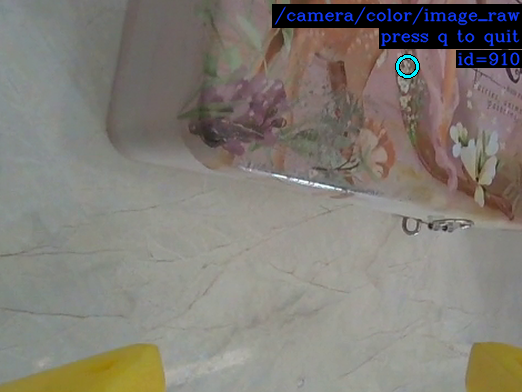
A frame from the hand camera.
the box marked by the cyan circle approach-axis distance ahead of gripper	79 mm.
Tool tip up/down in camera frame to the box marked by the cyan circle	Up.
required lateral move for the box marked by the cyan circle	Right.
